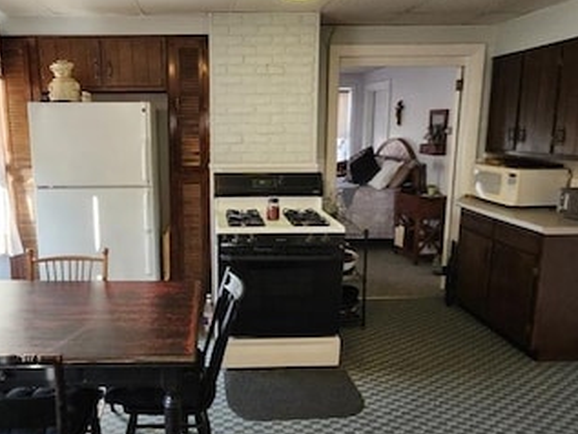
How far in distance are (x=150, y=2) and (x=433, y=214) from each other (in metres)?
3.43

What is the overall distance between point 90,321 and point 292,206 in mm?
2207

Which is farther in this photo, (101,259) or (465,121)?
(465,121)

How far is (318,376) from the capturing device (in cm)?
308

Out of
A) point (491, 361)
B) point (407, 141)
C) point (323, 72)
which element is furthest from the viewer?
point (407, 141)

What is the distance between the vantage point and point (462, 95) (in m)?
4.43

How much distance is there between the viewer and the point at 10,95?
359 cm

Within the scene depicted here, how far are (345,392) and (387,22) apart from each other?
2833 millimetres

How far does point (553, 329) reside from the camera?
3453mm

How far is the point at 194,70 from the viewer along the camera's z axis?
3776mm

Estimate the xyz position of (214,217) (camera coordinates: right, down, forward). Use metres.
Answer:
(-0.56, 0.01, 3.57)

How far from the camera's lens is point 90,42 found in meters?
3.64

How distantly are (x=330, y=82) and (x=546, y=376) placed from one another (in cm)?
255

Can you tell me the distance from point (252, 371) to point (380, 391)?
0.75m

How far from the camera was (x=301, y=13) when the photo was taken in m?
3.72

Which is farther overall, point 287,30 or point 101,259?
point 287,30

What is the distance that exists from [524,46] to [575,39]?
0.53 m

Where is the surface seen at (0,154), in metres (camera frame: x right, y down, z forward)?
(-2.19, -0.48, 3.50)

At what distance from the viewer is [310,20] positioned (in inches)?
147

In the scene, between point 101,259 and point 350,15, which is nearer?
point 101,259

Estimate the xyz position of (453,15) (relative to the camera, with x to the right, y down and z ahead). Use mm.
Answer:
(1149, -1468, 3914)

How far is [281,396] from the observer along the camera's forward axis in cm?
282

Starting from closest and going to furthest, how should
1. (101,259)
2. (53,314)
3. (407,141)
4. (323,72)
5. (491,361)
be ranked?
1. (53,314)
2. (101,259)
3. (491,361)
4. (323,72)
5. (407,141)
